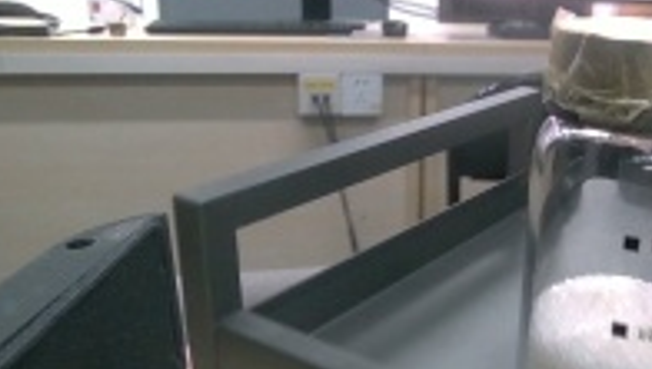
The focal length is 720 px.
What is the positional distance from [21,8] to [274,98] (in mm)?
705

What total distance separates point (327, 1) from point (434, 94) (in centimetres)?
48.5

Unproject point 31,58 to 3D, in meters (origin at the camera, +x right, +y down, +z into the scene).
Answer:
(-0.541, -0.237, 1.475)

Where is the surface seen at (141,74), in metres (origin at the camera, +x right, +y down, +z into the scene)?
(-0.355, -0.217, 1.518)

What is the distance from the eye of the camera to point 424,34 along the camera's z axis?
1.675 m

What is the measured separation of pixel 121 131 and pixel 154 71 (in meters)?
0.141

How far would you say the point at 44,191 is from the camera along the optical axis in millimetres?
1569

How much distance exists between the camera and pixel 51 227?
1595 millimetres

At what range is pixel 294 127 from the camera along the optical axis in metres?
1.575

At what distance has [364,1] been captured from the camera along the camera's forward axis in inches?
75.95

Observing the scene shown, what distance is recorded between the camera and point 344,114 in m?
1.570

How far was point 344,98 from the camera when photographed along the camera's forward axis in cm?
156.1

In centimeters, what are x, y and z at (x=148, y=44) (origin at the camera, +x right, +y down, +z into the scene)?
(-33.8, -27.3, 149.9)

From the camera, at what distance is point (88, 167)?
61.54 inches

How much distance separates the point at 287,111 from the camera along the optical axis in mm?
1565
